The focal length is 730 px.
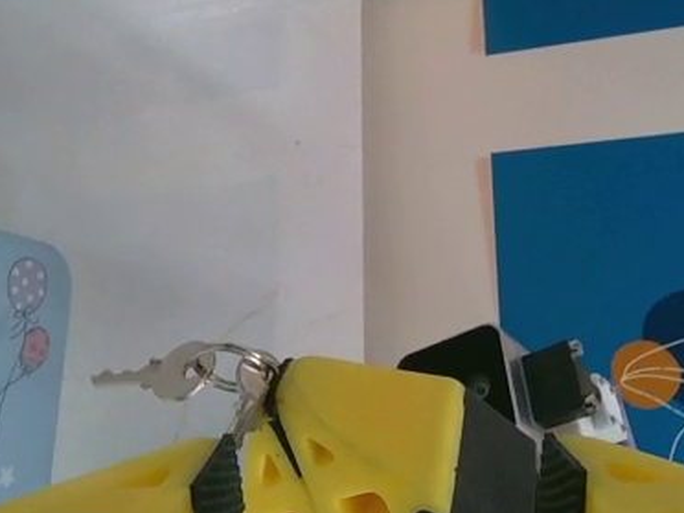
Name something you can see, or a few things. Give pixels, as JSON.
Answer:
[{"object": "key", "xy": [160, 374]}]

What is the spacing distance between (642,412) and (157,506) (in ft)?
2.20

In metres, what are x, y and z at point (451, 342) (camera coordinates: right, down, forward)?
(0.036, 0.028, 0.242)

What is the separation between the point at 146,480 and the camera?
0.08 meters

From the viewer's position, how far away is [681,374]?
2.154ft

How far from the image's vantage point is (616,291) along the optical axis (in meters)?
0.69

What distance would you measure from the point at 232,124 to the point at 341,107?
0.723ft

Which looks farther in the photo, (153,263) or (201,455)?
(153,263)

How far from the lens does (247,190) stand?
1.704 ft

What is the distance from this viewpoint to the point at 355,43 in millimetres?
759

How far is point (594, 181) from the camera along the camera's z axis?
71.2cm

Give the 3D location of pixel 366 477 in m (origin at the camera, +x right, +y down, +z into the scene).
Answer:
(0.005, 0.040, 0.133)

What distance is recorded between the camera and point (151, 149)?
41.7 centimetres

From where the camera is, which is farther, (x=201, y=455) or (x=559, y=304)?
(x=559, y=304)

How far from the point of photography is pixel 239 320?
0.50 meters

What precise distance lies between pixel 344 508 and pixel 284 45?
507 mm

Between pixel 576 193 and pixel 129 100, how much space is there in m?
0.47

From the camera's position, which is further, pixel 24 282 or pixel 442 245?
pixel 442 245
